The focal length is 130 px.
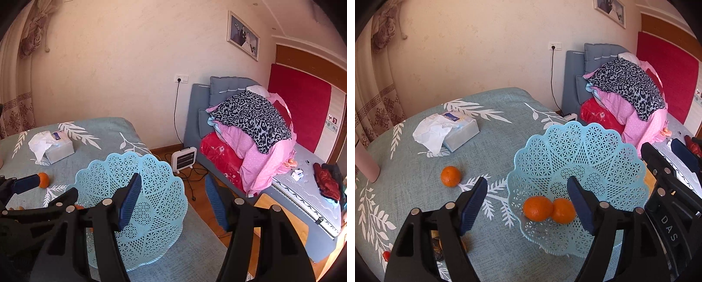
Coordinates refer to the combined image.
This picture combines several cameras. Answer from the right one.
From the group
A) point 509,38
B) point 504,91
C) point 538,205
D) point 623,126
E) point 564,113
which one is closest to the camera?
point 538,205

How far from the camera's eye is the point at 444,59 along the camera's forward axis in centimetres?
73.4

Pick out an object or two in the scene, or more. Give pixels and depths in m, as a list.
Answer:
- tablecloth (496, 138): 0.309 m
- blue lattice basket (600, 152): 0.224 m
- tissue box (458, 133): 0.274 m

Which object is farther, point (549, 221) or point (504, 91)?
point (504, 91)

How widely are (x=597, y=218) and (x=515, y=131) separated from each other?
288 mm

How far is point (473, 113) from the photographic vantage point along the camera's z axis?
1.275 feet

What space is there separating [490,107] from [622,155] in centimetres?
39.0

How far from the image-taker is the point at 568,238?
14.0cm

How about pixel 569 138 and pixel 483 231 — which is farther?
pixel 569 138

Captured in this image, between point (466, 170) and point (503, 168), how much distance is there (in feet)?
0.254

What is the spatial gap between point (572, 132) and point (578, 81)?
1300mm

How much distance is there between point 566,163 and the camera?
239 millimetres

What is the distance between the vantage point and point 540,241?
12.4 cm

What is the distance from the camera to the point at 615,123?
3.481 ft

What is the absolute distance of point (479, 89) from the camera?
1.053 meters

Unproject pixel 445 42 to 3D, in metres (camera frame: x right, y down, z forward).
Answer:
(-0.614, -0.757, 0.654)

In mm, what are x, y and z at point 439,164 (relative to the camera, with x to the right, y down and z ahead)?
(-193, 47, 249)

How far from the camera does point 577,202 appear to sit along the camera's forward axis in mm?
85
